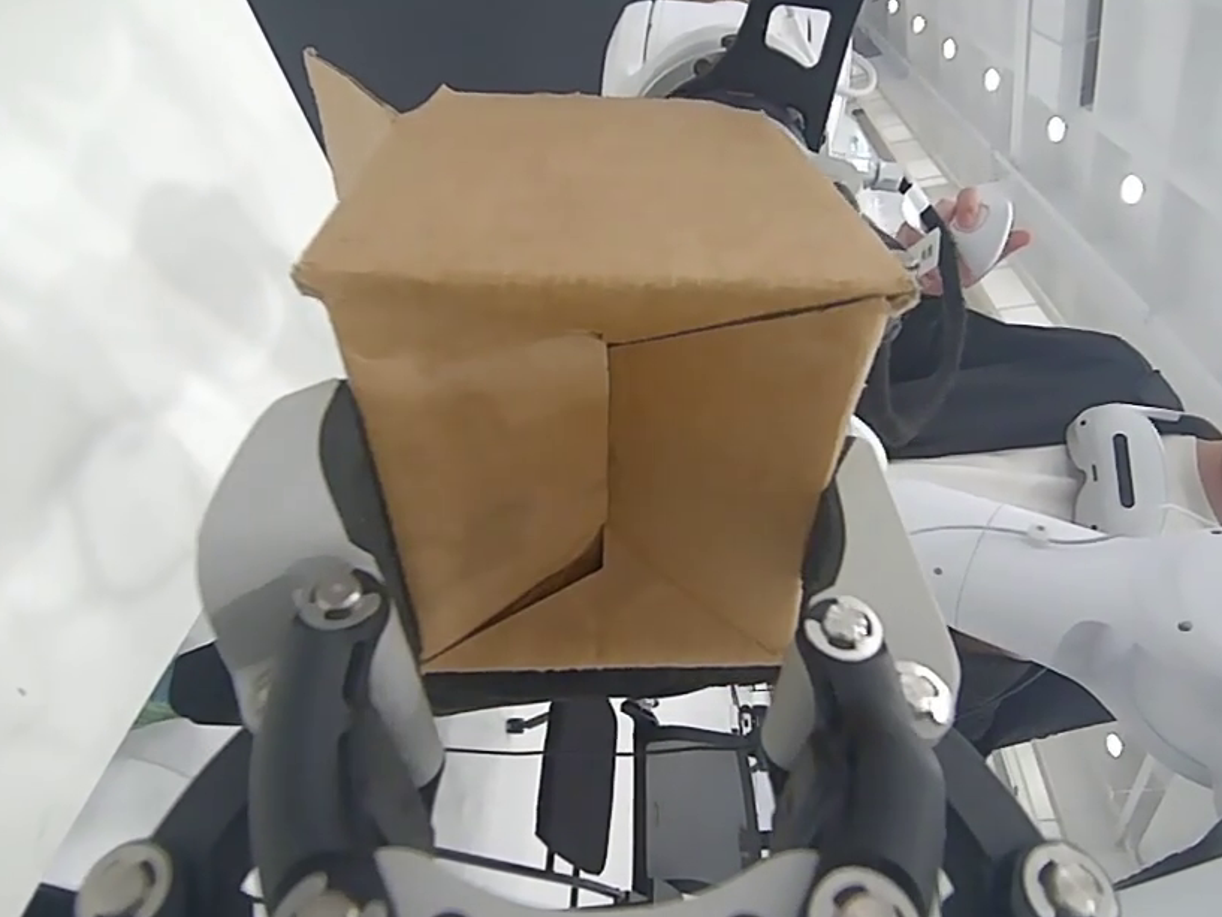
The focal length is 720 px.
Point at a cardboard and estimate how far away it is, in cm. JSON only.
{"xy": [606, 322], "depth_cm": 9.4}
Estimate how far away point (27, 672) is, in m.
0.279
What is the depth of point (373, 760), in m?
0.075
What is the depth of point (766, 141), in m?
0.131
